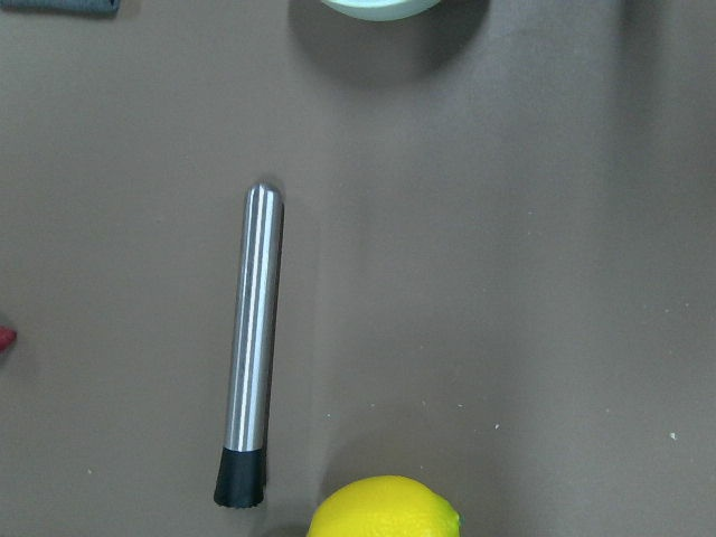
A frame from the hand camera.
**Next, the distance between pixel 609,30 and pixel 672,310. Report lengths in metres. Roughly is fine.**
It comes to 0.17 m.

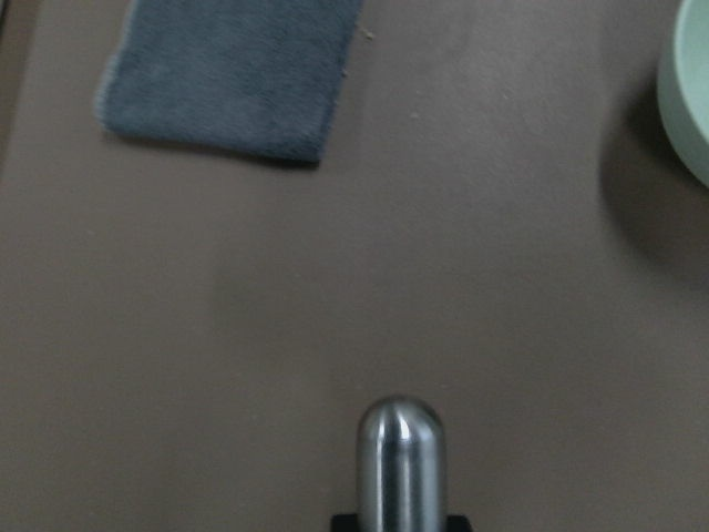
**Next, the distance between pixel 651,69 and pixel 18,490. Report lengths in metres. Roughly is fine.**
It comes to 0.35 m.

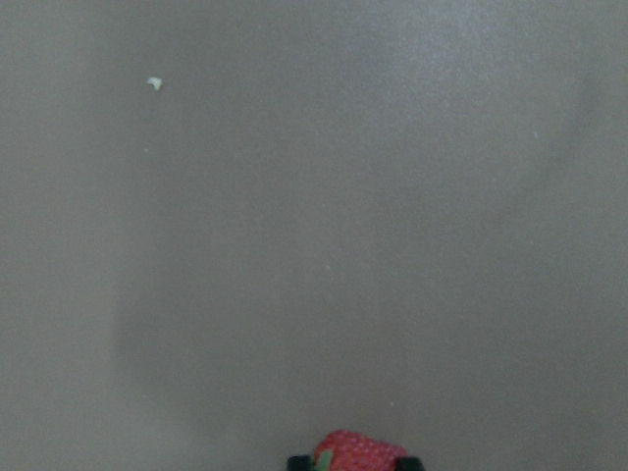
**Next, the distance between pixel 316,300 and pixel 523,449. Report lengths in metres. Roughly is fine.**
It comes to 0.09 m.

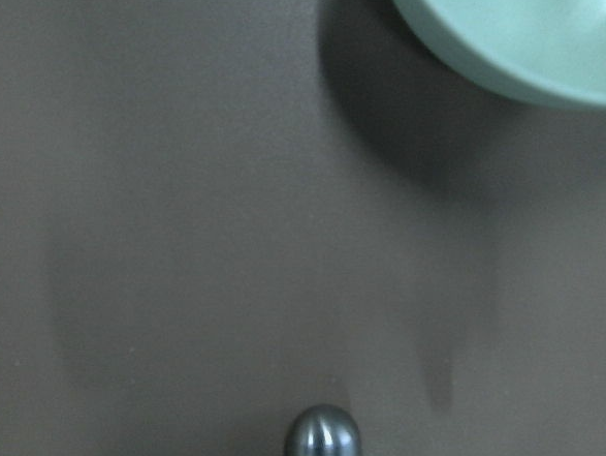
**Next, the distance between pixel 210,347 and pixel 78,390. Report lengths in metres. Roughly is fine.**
It comes to 0.05 m.

